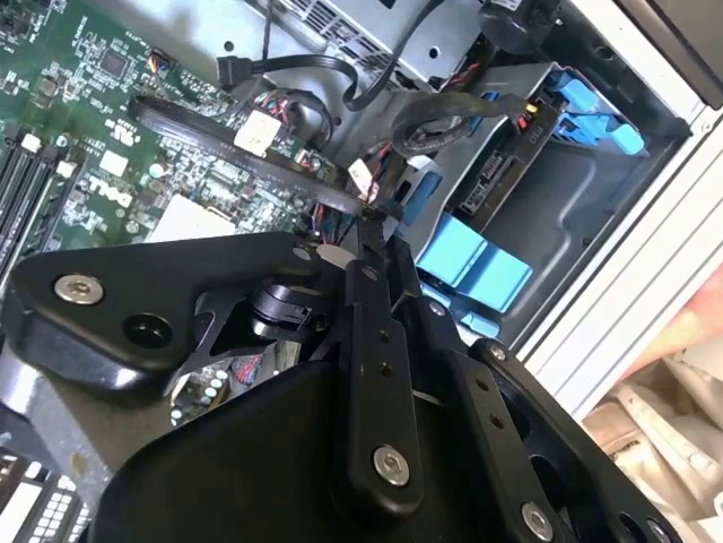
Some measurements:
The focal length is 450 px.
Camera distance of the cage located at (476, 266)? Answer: ~21.2 cm
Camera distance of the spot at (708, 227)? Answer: ~42.2 cm
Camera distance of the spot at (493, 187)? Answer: ~19.7 cm
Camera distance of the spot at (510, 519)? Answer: ~6.2 cm
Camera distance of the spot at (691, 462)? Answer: ~53.8 cm
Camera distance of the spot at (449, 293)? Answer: ~21.2 cm
